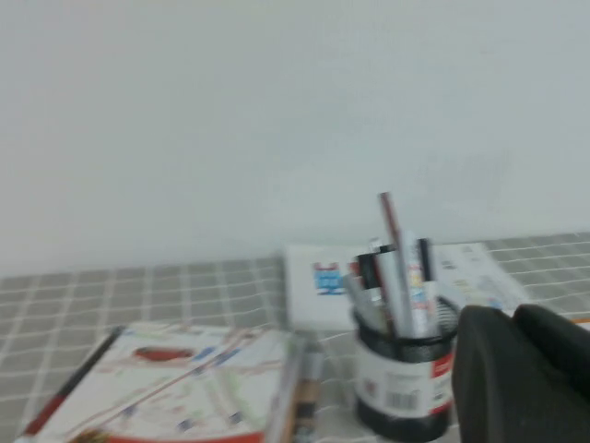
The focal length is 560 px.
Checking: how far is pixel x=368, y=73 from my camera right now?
About 71.2 centimeters from the camera.
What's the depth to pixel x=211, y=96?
Close to 69.2 centimeters.
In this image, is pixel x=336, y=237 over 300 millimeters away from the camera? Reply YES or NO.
YES
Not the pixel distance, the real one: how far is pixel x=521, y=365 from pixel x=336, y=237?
Just about 71.8 centimeters.
